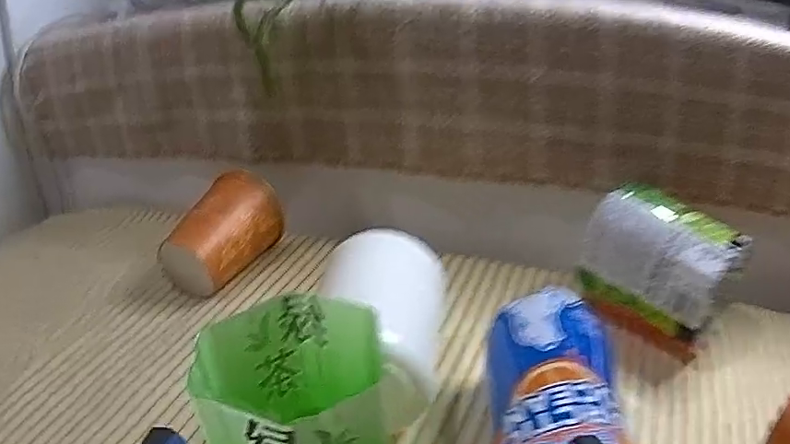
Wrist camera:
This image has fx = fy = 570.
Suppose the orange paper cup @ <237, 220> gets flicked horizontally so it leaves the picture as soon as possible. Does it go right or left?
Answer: left
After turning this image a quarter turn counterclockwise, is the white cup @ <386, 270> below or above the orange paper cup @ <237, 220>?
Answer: above
